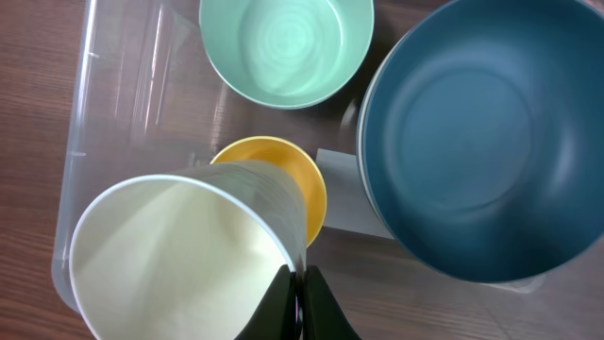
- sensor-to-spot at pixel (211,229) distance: 6 in
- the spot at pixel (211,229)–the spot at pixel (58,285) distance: 4 in
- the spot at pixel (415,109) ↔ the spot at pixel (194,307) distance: 8 in
